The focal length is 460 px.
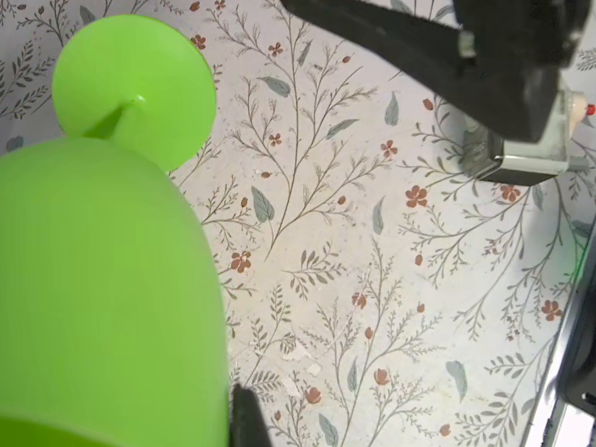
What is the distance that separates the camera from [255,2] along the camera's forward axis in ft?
1.458

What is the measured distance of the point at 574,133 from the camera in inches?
17.39

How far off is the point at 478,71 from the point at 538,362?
1.197 ft

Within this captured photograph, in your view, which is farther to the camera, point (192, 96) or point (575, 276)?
point (575, 276)

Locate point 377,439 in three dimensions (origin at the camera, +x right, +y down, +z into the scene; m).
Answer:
(0.057, 0.155, 0.404)

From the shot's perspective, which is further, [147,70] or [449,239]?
[449,239]

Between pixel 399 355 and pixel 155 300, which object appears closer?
pixel 155 300

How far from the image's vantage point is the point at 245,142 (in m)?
0.427

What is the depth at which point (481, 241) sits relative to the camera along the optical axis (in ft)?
1.401

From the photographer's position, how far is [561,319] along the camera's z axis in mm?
422

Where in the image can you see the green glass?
(29, 311)

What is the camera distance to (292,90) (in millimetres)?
435

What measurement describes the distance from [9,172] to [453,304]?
15.26 inches

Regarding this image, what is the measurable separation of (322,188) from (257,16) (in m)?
0.176

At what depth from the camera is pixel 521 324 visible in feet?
1.380

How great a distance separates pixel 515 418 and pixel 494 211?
0.494 feet

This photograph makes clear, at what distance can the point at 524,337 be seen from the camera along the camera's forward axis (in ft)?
1.376

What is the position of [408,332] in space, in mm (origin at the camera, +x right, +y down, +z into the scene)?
(86, 79, 415)
